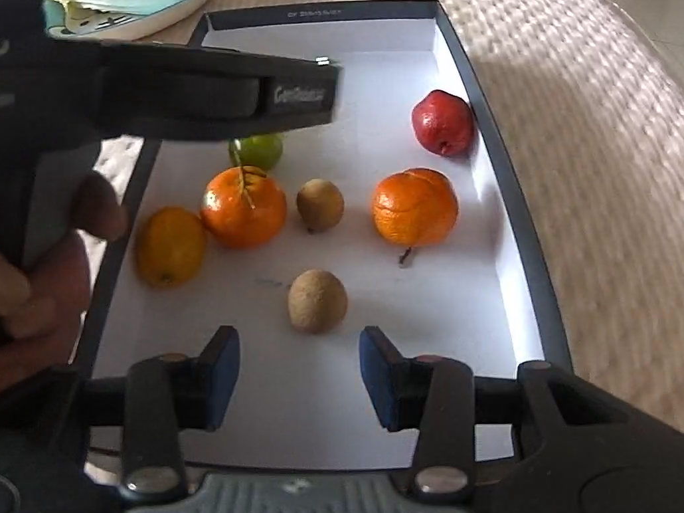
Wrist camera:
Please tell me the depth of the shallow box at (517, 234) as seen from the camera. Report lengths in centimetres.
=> 19.3 cm from the camera.
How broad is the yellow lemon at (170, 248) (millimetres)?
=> 33 mm
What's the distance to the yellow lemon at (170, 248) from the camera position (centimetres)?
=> The camera is 20.8 cm from the yellow lemon at (170, 248).
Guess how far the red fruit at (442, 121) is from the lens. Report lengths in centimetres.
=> 24.9 cm or so.
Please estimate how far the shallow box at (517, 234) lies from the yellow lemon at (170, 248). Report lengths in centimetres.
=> It comes to 14.8 cm.
